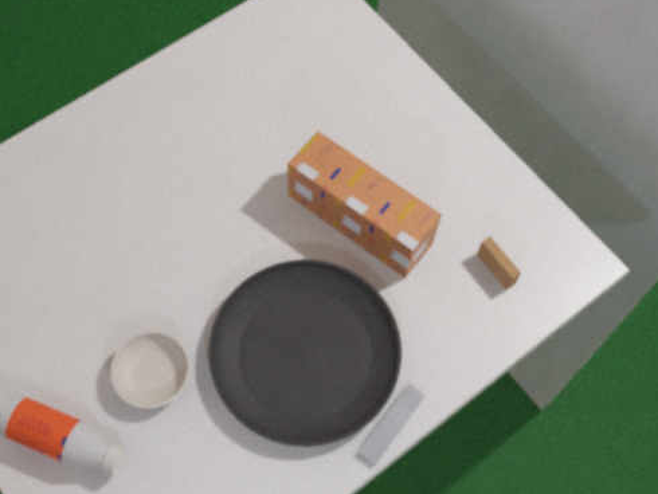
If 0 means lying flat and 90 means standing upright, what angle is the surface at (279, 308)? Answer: 0 degrees
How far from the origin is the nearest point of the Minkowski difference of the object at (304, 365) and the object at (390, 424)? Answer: 1.1 cm
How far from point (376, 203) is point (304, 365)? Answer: 20.3 cm
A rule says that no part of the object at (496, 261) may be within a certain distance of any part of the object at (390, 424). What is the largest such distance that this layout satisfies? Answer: 16.6 cm
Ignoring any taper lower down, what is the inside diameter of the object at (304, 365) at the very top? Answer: 21.1 cm
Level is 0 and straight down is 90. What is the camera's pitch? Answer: 66 degrees
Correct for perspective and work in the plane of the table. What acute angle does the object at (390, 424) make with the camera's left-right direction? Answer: 53 degrees
